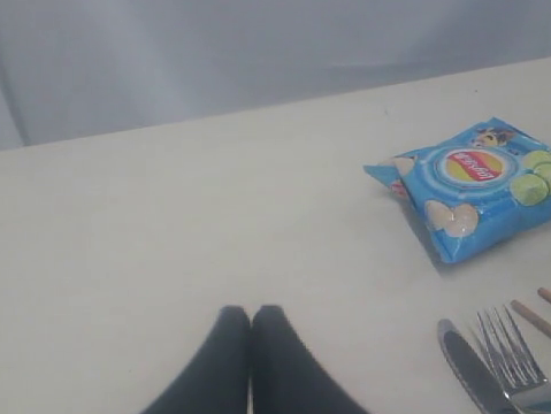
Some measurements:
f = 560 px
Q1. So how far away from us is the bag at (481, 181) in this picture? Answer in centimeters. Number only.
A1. 41.0

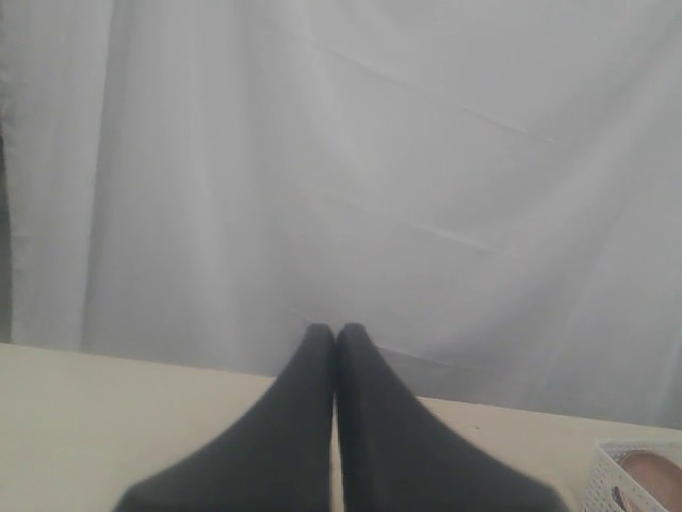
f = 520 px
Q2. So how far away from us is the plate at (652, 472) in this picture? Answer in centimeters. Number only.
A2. 61.5

